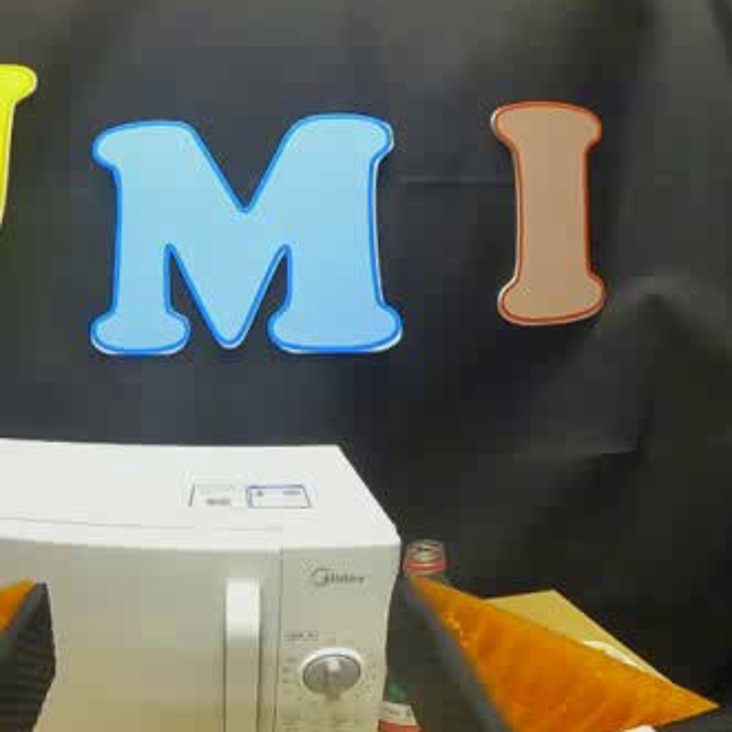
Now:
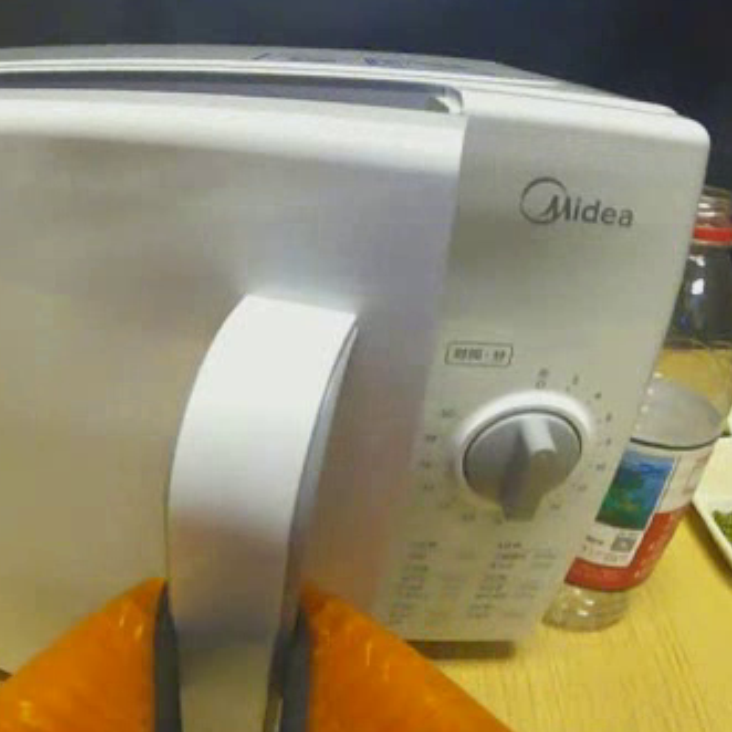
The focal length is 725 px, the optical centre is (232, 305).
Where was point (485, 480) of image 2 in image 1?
[315, 686]
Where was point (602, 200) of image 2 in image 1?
[348, 573]
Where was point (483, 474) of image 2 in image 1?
[313, 683]
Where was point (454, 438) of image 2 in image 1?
[296, 669]
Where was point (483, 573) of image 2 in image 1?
[328, 730]
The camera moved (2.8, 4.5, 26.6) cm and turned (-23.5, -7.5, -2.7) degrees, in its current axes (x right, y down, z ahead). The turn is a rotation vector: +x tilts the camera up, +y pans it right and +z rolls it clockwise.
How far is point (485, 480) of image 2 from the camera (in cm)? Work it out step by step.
Same point in image 1: (315, 686)
Lens distortion: too large to triangulate
Estimated depth ≈ 20.0 cm
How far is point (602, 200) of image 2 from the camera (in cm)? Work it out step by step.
Same point in image 1: (348, 573)
Lens distortion: too large to triangulate
Estimated depth ≈ 15.9 cm
